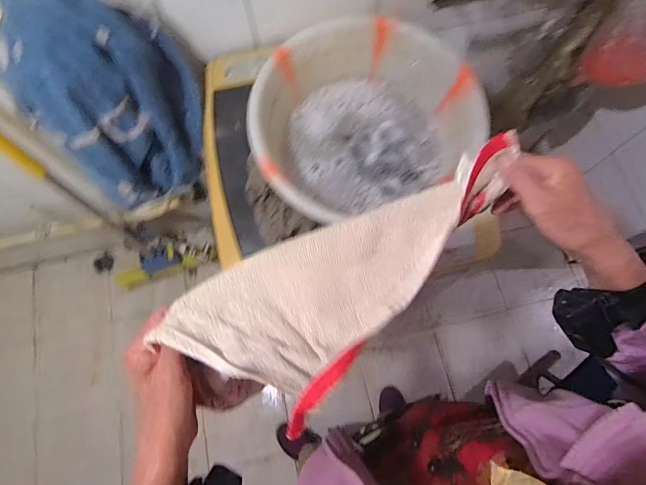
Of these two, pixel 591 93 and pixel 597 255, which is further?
pixel 591 93

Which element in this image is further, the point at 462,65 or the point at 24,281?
the point at 24,281

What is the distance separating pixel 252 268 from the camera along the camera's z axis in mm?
340

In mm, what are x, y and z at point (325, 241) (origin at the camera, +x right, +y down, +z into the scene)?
(3, -1, 345)

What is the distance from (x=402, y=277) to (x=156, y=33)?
592 mm

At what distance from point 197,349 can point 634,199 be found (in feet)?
4.21

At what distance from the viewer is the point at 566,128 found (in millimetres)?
1198

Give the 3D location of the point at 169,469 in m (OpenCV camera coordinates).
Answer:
(-0.119, 0.175, 0.296)

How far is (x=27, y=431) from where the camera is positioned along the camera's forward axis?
1.26 meters

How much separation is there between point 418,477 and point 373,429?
226 millimetres

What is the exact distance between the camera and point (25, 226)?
1.37 meters

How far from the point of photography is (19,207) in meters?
1.35

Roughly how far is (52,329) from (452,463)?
147.9cm

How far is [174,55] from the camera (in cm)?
65.4

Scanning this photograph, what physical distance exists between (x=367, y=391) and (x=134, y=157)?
1000 millimetres

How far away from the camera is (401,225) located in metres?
0.35

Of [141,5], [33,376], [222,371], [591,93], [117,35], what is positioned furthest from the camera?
[33,376]

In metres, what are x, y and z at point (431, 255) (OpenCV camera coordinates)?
(0.094, 0.011, 0.331)

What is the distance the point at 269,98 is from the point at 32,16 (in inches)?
12.50

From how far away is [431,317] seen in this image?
53.07 inches

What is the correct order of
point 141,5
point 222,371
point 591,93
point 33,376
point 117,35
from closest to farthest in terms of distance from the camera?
point 222,371
point 117,35
point 141,5
point 591,93
point 33,376

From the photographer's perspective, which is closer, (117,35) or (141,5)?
(117,35)

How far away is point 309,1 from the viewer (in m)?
0.70
